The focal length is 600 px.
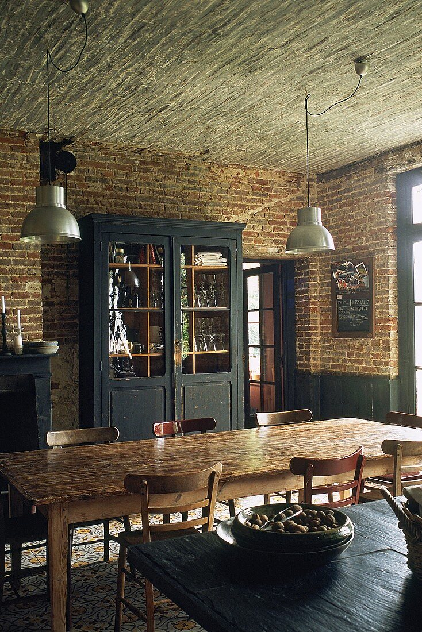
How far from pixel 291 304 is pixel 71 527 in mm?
4606

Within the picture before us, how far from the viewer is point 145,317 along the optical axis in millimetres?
5664

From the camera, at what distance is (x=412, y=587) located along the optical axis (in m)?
1.51

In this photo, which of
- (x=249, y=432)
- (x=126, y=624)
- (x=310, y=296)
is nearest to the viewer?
(x=126, y=624)

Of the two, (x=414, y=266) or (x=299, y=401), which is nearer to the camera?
(x=414, y=266)

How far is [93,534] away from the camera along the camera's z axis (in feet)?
14.6

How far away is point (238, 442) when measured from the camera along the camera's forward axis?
3869 millimetres

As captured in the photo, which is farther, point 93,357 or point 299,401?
point 299,401

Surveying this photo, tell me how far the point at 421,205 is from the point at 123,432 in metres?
3.63

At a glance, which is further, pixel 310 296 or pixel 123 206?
pixel 310 296

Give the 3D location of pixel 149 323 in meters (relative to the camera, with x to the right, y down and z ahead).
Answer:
(-0.58, 0.07, 5.68)

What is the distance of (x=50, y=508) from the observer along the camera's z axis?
8.50ft

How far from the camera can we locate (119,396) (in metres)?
5.44

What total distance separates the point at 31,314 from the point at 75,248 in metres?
0.83

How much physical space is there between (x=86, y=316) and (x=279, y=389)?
2.76m

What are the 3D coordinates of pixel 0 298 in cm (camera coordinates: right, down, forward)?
(-181, -15, 518)

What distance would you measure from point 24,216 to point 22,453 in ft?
8.25

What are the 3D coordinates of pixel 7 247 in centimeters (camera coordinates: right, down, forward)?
(-177, -60, 523)

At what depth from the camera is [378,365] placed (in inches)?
244

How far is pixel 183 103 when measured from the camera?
471cm

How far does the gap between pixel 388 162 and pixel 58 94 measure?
337cm

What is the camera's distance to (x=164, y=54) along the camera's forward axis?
12.5 feet

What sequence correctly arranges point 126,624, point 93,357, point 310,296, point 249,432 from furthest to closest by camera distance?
point 310,296 → point 93,357 → point 249,432 → point 126,624
